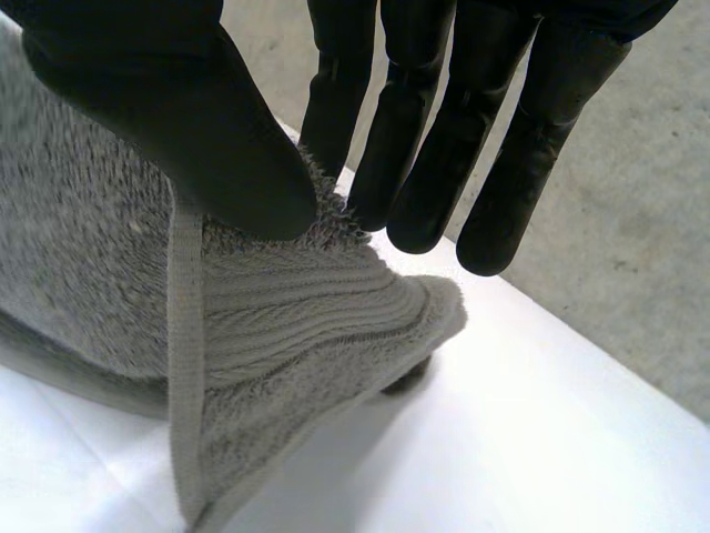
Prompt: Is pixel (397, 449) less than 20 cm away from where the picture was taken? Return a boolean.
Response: False

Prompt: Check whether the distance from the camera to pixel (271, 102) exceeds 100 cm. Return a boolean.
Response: False

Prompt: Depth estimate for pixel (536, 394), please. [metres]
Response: 0.446

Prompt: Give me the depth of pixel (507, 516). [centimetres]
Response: 31.6

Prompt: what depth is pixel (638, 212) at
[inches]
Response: 20.9

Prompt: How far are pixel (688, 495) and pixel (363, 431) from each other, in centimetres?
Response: 34.0

